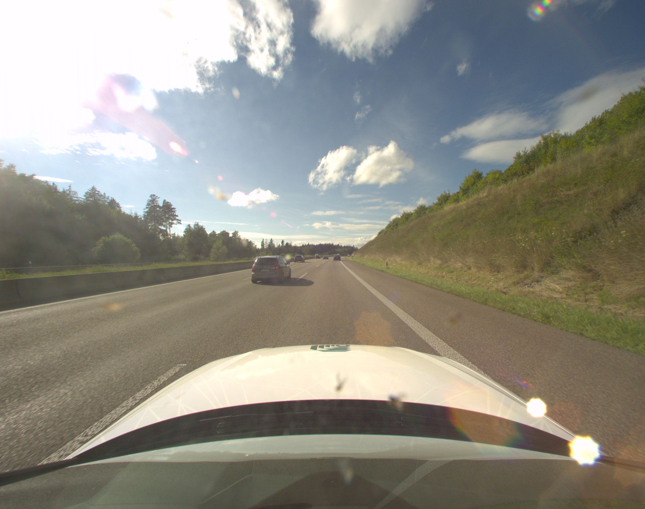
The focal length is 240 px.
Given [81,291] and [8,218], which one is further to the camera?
[8,218]

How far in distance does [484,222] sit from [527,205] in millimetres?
4626

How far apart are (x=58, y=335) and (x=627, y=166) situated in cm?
2187

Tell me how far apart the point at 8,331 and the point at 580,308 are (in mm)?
13855

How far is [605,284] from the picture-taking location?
284 inches

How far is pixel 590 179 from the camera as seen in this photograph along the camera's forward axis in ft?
45.1

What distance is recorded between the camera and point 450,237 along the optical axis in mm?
23592

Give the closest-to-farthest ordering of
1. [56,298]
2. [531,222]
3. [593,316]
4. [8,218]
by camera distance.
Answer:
[593,316] → [56,298] → [531,222] → [8,218]

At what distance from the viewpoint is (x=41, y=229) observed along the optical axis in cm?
4154

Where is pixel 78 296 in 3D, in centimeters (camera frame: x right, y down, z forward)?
(-984, 171, 956)

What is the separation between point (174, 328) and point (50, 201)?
65.2m

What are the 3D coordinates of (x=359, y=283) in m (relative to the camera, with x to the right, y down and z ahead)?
(1.69, 1.60, 12.69)

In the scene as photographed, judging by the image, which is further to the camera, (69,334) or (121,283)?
(121,283)

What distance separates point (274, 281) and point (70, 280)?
8119 millimetres

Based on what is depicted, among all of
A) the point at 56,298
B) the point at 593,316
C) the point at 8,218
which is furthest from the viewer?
the point at 8,218

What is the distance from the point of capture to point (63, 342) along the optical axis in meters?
4.44

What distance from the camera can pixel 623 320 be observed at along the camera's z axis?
468 cm

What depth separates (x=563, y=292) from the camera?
8.01 meters

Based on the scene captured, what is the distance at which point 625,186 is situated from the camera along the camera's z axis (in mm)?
10605

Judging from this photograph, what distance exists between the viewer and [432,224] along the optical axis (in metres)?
37.5

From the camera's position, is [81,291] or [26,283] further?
[81,291]

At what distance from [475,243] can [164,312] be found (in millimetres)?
17683

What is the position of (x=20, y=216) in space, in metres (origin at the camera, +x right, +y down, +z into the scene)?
(-45.79, -5.35, 36.06)
